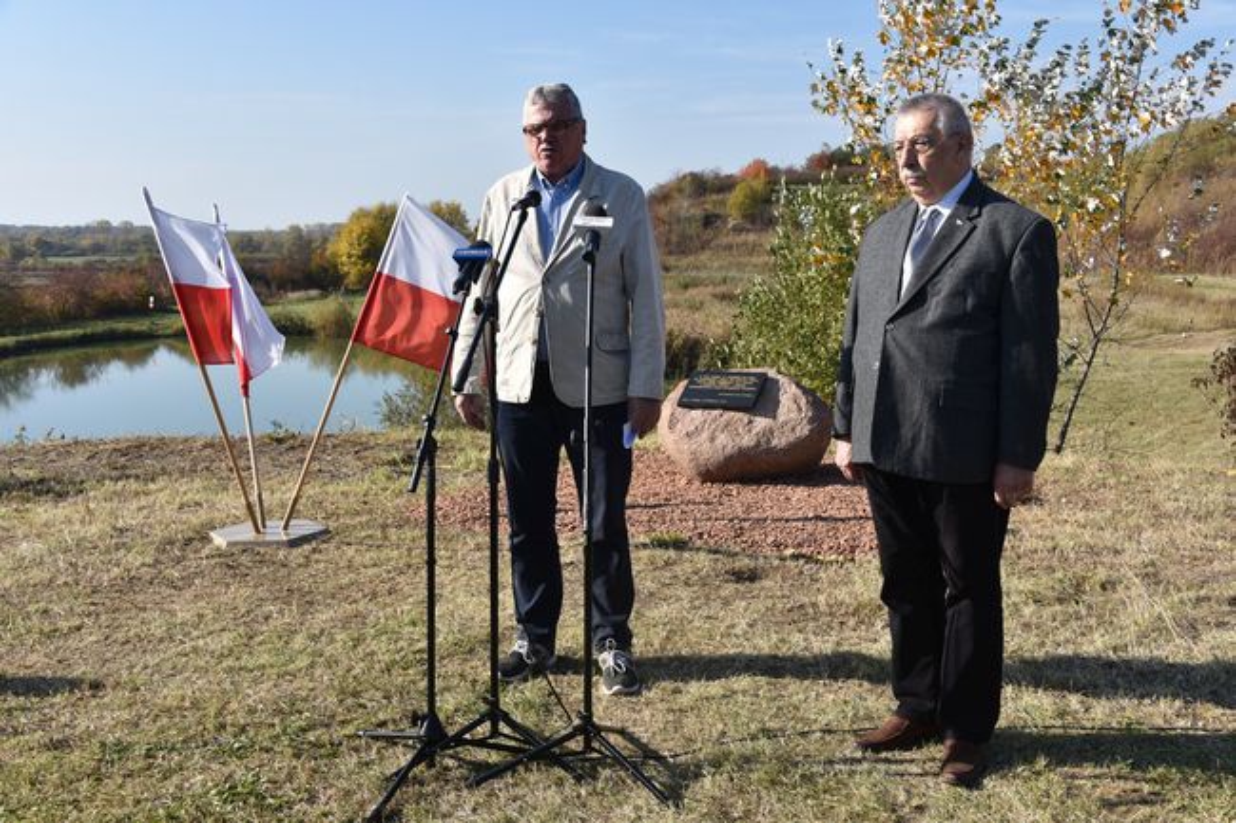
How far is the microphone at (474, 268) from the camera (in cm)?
343.4
